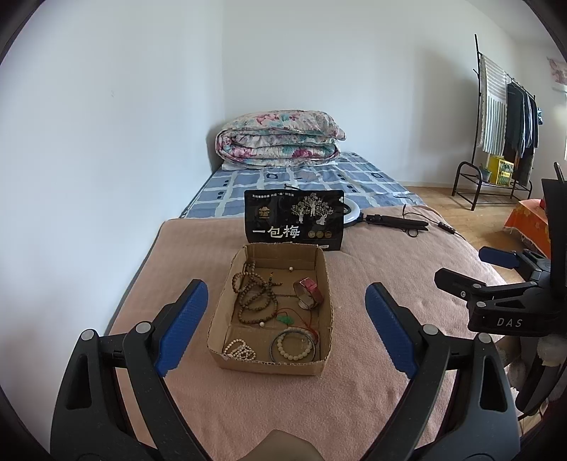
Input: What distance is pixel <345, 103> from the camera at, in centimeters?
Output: 150.3 cm
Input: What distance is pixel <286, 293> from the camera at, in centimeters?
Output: 41.4 cm
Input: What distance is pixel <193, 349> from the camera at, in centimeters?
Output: 30.0 cm
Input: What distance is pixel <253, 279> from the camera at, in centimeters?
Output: 43.5 cm
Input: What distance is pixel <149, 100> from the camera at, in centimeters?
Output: 48.8 cm
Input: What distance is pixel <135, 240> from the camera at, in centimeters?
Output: 47.7 cm
